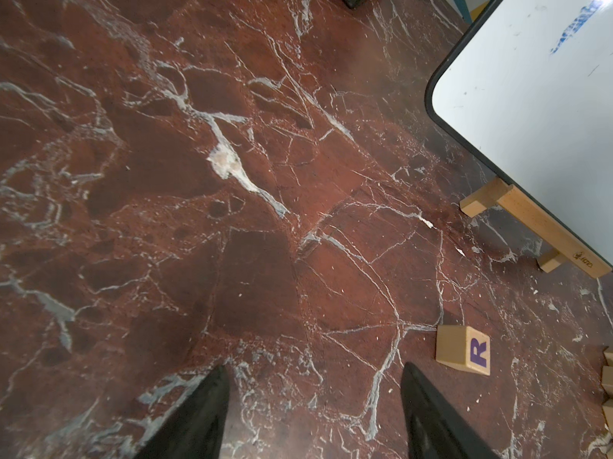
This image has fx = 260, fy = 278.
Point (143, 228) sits 0.15 m from the camera.
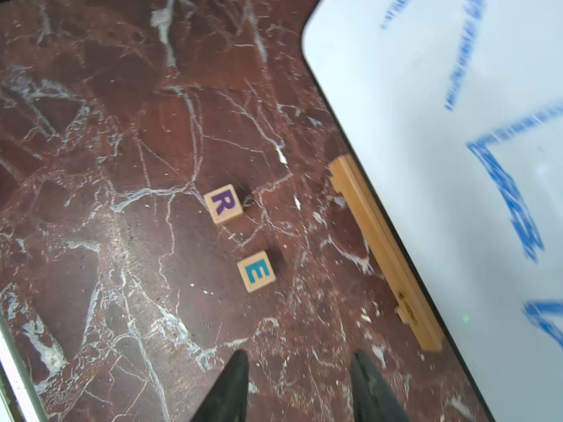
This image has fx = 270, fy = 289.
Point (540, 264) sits 0.18 m from the camera.
